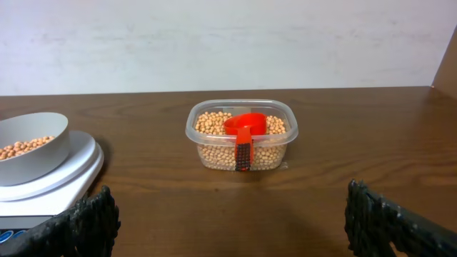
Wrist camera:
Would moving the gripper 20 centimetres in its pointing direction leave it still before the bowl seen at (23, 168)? No
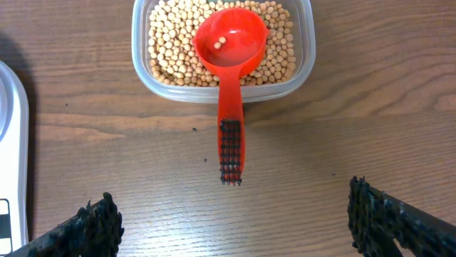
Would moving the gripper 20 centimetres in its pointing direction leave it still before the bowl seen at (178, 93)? No
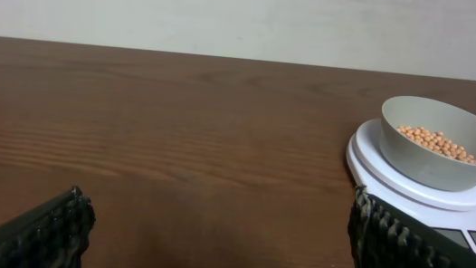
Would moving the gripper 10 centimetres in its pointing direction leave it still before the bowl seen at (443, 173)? Yes
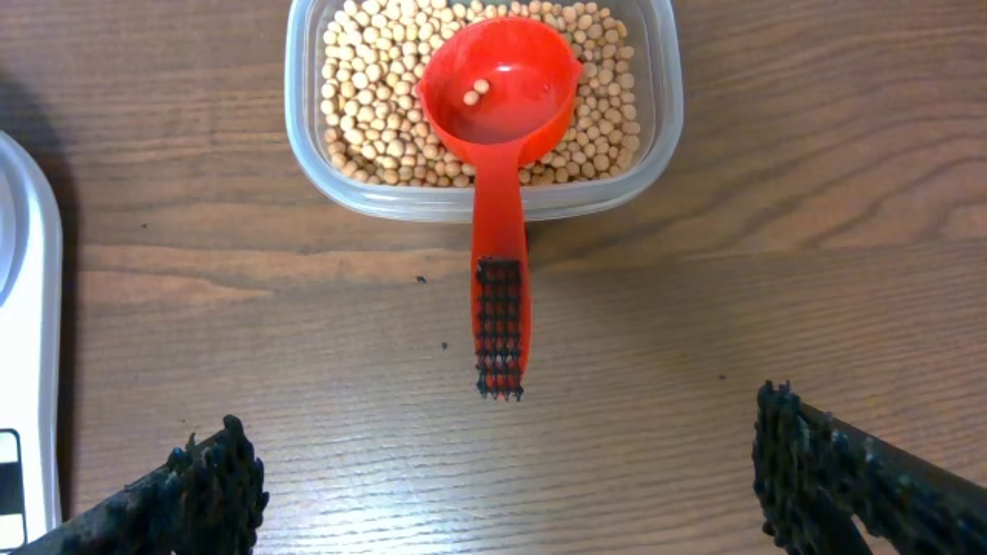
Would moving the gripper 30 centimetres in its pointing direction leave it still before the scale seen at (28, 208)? No
